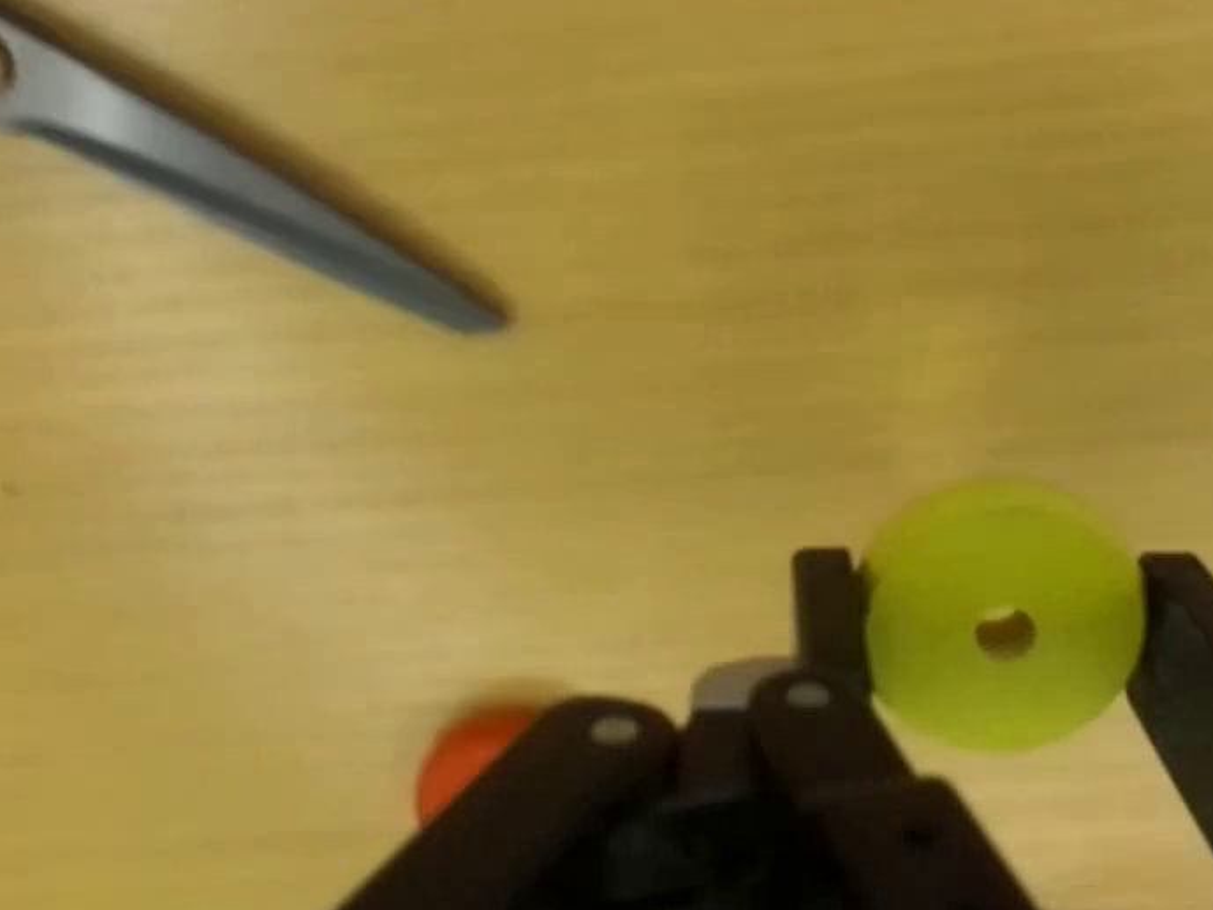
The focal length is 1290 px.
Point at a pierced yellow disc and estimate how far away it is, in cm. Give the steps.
Location: (1007, 585)
Edges: (1005, 481), (1005, 750)
Apparent size = 750 − 481 = 269 px
Actual size ≈ 3.6 cm
Distance = focal length × actual size / apparent size = 1290 × 3.6 / 269 = 17.3 cm
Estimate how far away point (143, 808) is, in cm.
25.8
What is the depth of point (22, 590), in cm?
23.5
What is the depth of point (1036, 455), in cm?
21.4
